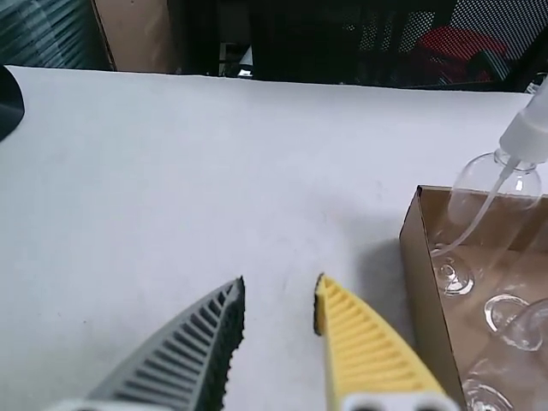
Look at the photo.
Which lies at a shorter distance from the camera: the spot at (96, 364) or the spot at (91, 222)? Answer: the spot at (96, 364)
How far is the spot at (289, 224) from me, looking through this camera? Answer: 0.301 m
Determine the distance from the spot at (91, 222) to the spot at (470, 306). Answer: 0.278 m
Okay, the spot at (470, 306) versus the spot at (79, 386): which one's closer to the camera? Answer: the spot at (79, 386)
